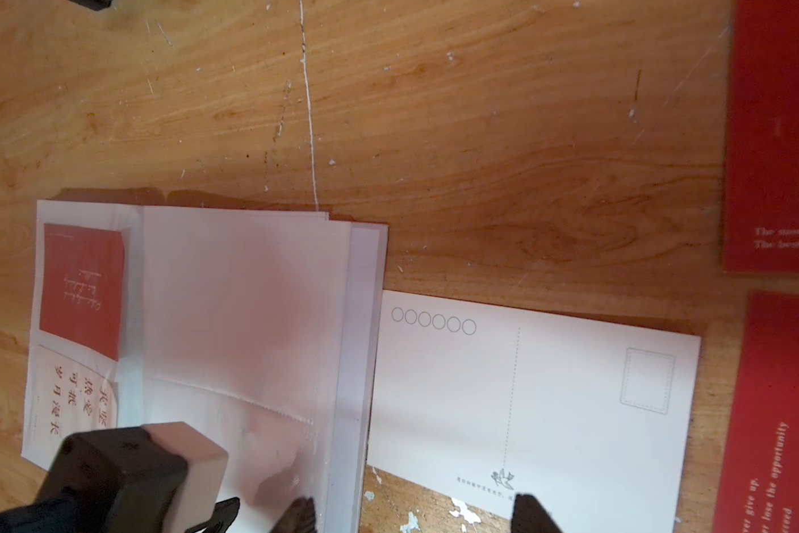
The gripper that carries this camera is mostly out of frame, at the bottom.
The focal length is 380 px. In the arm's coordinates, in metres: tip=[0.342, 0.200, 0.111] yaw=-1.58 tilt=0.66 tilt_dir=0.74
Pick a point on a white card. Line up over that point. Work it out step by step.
White card: at (523, 402)
Going straight down, the gripper lands at: (512, 419)
Gap right in the picture ≈ 0.005 m
Gap up in the picture ≈ 0.008 m
Picture right, in the arm's axes = (cos(yaw), sin(yaw)) = (cos(-1.58), sin(-1.58)) = (-0.009, -1.000)
Picture up, in the arm's axes = (-sin(yaw), cos(yaw)) = (1.000, -0.009)
Move = gap right * picture right + gap up * picture up = 0.005 * (-0.009, -1.000) + 0.008 * (1.000, -0.009) = (0.008, -0.005) m
Goal = tip + move = (0.342, 0.200) + (0.008, -0.005) = (0.350, 0.195) m
Length of the move = sqrt(0.008^2 + (-0.005)^2) = 0.009 m
Already lined up (within 0.02 m)? 0.009 < 0.02, so yes
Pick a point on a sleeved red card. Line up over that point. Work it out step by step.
Sleeved red card: at (84, 253)
Going straight down, the gripper lands at: (512, 419)
Gap right in the picture ≈ -0.356 m
Gap up in the picture ≈ 0.086 m
Picture right, in the arm's axes = (cos(yaw), sin(yaw)) = (cos(-1.58), sin(-1.58)) = (-0.009, -1.000)
Picture up, in the arm's axes = (-sin(yaw), cos(yaw)) = (1.000, -0.009)
Move = gap right * picture right + gap up * picture up = -0.356 * (-0.009, -1.000) + 0.086 * (1.000, -0.009) = (0.089, 0.355) m
Goal = tip + move = (0.342, 0.200) + (0.089, 0.355) = (0.431, 0.555) m
Length of the move = sqrt(0.089^2 + 0.355^2) = 0.366 m
Already lined up (within 0.02 m)? 0.366 >= 0.02, so no
